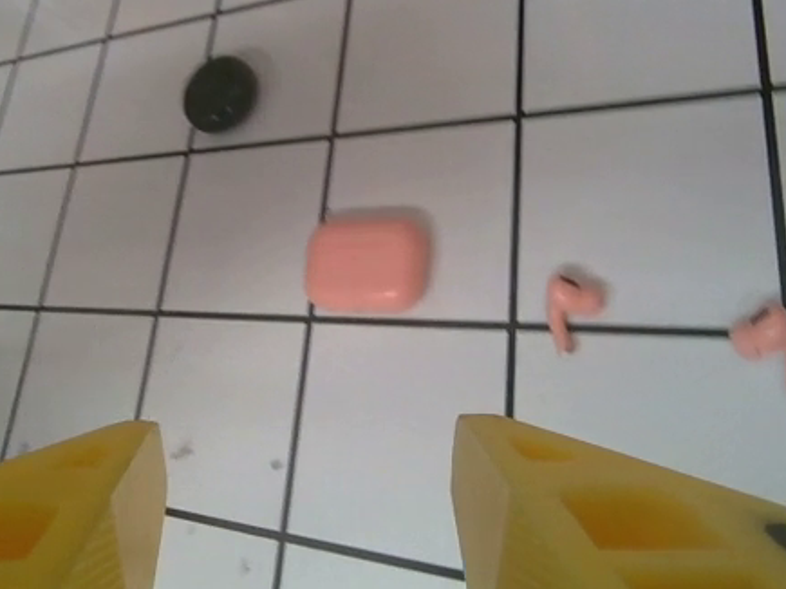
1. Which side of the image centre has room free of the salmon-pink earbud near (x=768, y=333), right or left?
left
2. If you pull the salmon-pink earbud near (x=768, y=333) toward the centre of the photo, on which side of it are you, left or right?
left
